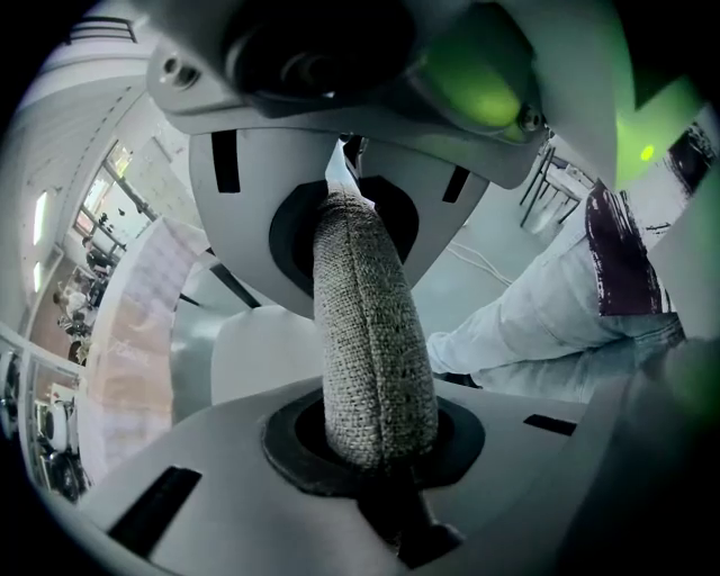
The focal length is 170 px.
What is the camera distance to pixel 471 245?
1.014 meters

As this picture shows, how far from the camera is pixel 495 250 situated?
0.981 m

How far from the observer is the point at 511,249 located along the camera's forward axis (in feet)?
3.203

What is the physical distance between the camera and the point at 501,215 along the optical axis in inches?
44.91

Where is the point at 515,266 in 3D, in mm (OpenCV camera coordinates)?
(978, -139, 912)

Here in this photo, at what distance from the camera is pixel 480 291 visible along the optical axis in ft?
2.838

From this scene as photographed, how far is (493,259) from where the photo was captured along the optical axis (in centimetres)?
95.0

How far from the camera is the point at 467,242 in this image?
40.62 inches

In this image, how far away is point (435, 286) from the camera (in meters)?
0.922

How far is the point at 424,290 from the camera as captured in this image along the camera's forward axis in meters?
0.918
